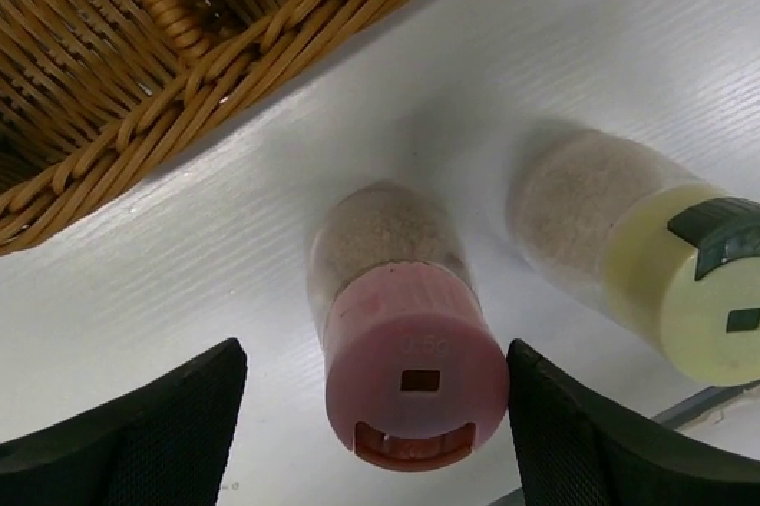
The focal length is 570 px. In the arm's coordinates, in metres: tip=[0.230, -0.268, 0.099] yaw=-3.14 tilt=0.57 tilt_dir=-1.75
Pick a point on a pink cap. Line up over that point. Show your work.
Pink cap: pixel (416, 386)
Where the gripper would land: (371, 346)
Error right in the image ≈ 0.009 m
Error up in the image ≈ -0.004 m
Image right, in the arm's axes = (cos(yaw), sin(yaw)) = (cos(-3.14), sin(-3.14)) = (-1.000, -0.002)
Image up, in the arm's axes = (-sin(yaw), cos(yaw)) = (0.002, -1.000)
Move = error right × image right + error up × image up = 0.009 × (-1.000, -0.002) + (-0.004) × (0.002, -1.000) = (-0.009, 0.004) m
Target = tip + move = (0.230, -0.268) + (-0.009, 0.004) = (0.221, -0.264) m
Distance to move = √((-0.009)² + 0.004²) = 0.010 m
Lined up already (within 0.02 m)? 0.010 < 0.02, so yes
